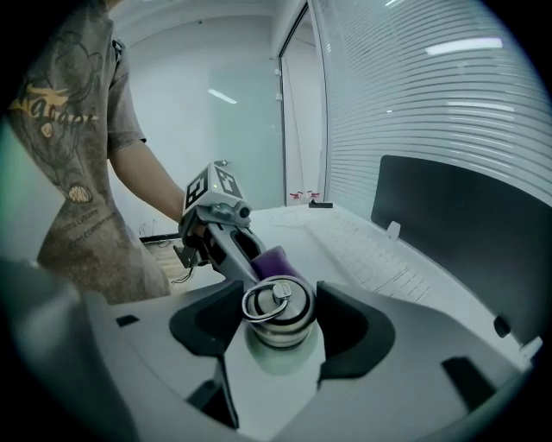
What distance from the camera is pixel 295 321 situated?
0.243ft

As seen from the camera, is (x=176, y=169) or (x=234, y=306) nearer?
(x=234, y=306)

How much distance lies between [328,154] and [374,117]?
0.33m

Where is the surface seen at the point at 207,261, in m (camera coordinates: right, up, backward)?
(-0.108, -0.063, -0.181)

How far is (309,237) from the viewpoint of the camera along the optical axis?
394 mm

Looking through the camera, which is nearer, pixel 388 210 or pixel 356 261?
pixel 356 261

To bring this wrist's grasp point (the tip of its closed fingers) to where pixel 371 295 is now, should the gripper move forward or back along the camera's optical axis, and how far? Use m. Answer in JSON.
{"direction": "back", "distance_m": 0.050}

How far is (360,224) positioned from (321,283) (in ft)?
1.47

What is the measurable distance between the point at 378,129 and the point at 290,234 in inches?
19.41

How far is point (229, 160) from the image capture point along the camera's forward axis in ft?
4.76

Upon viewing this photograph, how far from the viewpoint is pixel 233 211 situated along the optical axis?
0.632 feet

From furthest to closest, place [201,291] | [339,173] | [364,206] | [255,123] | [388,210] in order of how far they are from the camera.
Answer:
[255,123] > [339,173] > [364,206] > [388,210] > [201,291]

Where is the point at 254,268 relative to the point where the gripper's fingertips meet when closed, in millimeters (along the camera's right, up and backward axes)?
(-20, -2, -38)

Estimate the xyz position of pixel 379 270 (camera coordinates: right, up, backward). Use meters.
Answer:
(0.203, -0.102, -0.214)

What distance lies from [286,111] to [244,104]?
0.51 meters

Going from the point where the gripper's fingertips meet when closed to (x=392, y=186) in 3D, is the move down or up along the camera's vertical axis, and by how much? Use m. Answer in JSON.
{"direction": "up", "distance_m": 0.155}

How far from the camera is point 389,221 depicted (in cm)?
34.9

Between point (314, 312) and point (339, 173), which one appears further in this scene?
point (339, 173)

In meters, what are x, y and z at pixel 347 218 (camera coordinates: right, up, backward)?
(0.277, 0.005, -0.488)

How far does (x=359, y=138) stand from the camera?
435mm

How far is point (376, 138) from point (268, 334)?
1.946ft

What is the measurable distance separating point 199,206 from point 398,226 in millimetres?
500

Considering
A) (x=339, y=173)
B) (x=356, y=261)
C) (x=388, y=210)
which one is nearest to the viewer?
(x=356, y=261)

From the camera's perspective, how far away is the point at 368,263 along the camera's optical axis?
0.775 ft

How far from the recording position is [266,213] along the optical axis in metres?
0.59

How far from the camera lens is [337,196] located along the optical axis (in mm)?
659

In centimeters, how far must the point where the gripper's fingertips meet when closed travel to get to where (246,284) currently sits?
4.0
